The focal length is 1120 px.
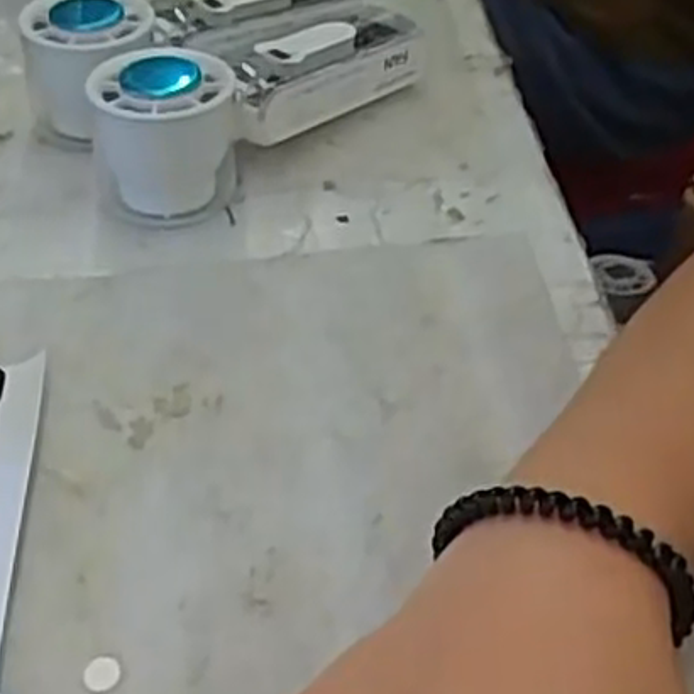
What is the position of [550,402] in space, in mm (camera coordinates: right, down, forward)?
(67, 18, 381)

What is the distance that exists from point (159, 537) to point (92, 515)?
23 mm

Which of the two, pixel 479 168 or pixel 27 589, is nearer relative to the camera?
pixel 27 589

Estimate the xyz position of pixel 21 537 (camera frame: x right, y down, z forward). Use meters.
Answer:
(-0.098, 0.057, 0.338)

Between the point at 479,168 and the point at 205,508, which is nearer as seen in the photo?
the point at 205,508

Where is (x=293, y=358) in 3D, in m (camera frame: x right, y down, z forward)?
(-0.019, 0.004, 0.395)

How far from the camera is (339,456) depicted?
1.184 feet

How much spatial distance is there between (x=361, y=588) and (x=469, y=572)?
0.229ft

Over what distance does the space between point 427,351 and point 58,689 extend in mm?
169

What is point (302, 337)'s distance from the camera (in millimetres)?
402

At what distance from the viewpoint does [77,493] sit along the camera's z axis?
350 millimetres

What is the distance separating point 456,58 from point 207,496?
0.963 feet

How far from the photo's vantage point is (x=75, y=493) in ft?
1.148

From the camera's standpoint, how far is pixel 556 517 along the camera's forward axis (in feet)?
0.857

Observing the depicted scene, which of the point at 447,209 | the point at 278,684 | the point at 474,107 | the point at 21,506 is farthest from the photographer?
the point at 474,107

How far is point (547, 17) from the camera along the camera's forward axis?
0.944 meters

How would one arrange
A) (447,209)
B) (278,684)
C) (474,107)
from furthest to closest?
(474,107) → (447,209) → (278,684)

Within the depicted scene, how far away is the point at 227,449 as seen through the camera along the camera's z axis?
1.188 feet

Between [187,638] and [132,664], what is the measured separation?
0.016 meters

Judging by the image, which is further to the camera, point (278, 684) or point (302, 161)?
point (302, 161)

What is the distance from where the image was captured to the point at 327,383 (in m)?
0.385

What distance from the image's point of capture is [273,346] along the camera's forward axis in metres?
0.400

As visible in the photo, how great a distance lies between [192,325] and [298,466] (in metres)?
0.079
